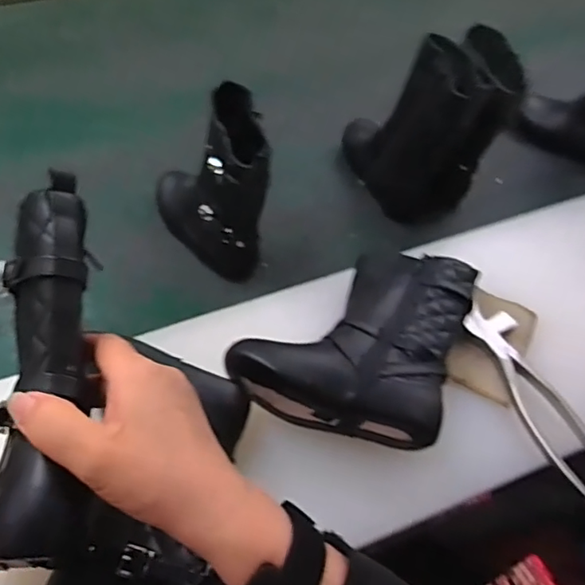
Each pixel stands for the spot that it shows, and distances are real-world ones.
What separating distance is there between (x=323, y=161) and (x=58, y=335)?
593 millimetres

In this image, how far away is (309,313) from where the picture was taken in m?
0.514

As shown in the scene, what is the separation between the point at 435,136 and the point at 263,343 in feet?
1.078

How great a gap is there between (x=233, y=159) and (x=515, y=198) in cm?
50.7

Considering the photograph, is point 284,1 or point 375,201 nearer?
point 375,201

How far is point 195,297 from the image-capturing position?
2.064 ft

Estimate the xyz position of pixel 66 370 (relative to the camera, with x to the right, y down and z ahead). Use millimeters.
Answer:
(-120, 41, 278)

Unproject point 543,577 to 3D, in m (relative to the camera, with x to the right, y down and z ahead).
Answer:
(0.276, 0.319, 0.656)

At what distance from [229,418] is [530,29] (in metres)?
1.196

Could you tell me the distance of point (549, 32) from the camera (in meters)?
1.254

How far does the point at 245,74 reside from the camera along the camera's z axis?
2.938 ft

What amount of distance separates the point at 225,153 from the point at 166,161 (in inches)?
12.08

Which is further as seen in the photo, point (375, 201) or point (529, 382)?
point (375, 201)

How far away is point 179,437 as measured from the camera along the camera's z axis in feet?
0.864

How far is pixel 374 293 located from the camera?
0.541 metres

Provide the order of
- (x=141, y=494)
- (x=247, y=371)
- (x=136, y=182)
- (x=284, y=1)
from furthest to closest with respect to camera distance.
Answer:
(x=284, y=1)
(x=136, y=182)
(x=247, y=371)
(x=141, y=494)

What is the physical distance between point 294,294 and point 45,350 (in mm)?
308

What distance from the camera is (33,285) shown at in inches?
11.33

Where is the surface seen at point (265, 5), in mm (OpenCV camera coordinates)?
(-55, -539, 1040)

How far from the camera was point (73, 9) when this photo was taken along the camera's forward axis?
97.9 cm

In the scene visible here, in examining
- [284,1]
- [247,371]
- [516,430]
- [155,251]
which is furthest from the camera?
[284,1]

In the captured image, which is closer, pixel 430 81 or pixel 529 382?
pixel 529 382

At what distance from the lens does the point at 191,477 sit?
0.257 metres
